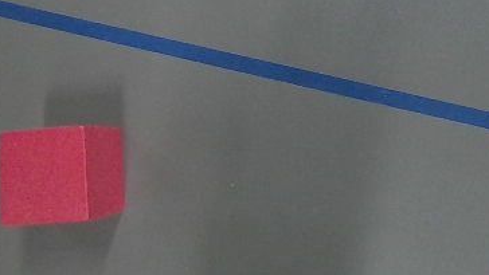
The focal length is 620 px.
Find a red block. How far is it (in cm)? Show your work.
Location: (61, 172)
Edge pixels: (58, 128), (62, 222)
Size in pixels = √((62 − 58)² + (222 − 128)²) = 94 px
Actual size ≈ 4.9 cm
Distance = focal length × actual size ÷ size in pixels = 620 × 4.9 ÷ 94 = 32.3 cm
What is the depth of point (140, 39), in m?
0.384
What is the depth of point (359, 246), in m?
0.365
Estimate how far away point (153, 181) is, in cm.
37.6
